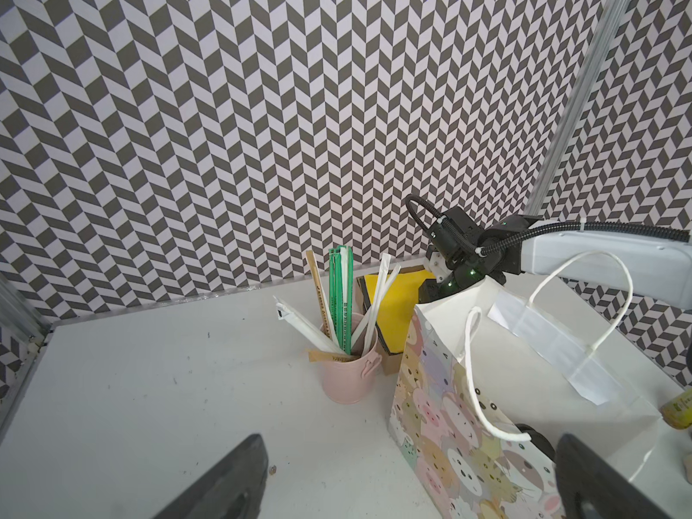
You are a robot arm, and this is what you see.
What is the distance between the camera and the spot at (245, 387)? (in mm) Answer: Around 520 mm.
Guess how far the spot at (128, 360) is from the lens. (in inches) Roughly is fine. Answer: Around 23 in.
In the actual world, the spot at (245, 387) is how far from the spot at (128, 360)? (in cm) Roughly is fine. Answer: Around 21 cm.
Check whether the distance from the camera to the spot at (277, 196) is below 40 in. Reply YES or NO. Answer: YES.
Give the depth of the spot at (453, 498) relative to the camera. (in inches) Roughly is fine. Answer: Around 12 in.
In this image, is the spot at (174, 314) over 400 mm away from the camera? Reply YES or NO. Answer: YES.
